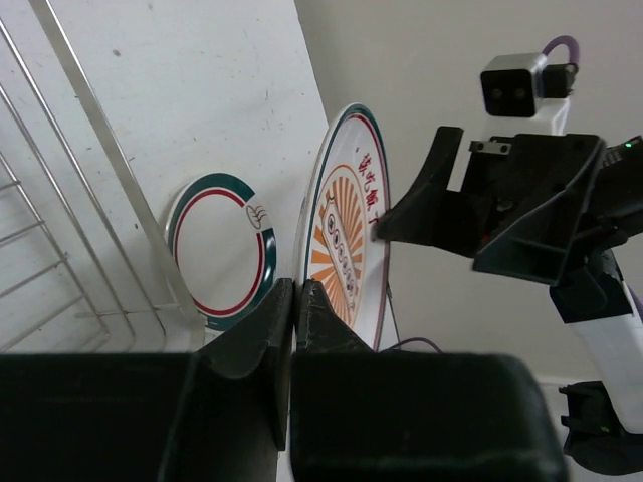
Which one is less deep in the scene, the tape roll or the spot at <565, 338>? This image doesn't seem to have a tape roll in it.
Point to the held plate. <343, 236>
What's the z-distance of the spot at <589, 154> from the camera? Depth: 247 mm.
